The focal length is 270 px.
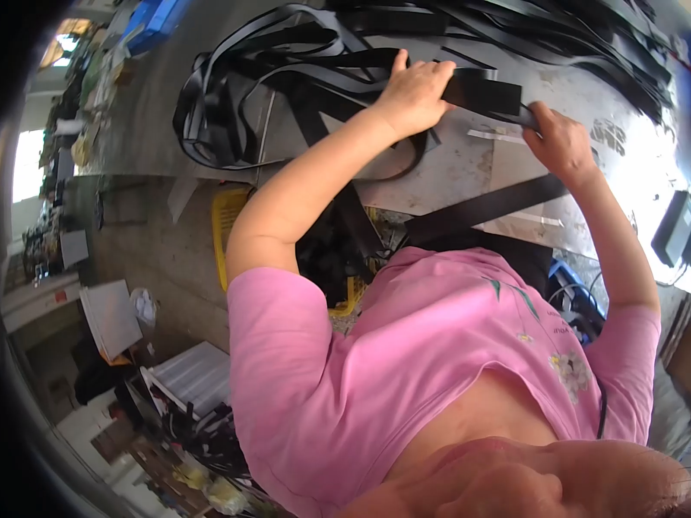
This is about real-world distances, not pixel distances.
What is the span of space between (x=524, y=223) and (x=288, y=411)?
1.287 ft

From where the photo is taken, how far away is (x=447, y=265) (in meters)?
0.343

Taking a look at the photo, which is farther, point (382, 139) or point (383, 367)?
point (382, 139)

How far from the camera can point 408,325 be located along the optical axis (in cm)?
22.1

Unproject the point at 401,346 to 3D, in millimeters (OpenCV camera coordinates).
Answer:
(45, 72, 207)

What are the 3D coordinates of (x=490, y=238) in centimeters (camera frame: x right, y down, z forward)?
(25.8, -3.6, 42.3)

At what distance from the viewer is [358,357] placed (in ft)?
0.649

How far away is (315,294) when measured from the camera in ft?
0.877

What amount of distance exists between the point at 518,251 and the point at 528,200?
9.9cm

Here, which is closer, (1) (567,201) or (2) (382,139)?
(2) (382,139)

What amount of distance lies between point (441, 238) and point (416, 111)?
239 mm

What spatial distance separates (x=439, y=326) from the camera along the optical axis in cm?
22.4

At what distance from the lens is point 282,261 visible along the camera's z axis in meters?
0.265

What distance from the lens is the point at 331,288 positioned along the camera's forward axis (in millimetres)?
941

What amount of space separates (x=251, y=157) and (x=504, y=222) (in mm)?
469

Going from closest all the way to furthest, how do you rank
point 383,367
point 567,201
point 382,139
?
point 383,367, point 382,139, point 567,201

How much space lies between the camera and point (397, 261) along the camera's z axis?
47.5 centimetres

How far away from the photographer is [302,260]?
93.0 cm

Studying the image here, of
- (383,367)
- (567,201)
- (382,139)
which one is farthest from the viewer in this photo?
(567,201)

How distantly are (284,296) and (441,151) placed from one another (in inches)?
12.11

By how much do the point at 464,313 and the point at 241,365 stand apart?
0.668 feet

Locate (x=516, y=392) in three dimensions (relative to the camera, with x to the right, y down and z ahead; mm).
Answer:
(126, 105, 153)
